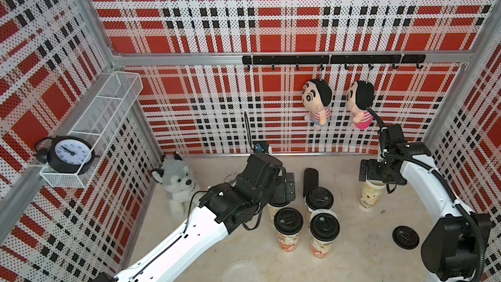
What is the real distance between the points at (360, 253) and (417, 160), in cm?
43.2
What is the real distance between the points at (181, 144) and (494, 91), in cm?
118.0
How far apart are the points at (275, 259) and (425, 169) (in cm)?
55.0
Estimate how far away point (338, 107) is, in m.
1.11
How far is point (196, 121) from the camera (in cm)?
114.6
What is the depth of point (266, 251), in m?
0.94
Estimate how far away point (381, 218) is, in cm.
103.9
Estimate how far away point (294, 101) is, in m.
1.08
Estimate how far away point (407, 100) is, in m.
1.08
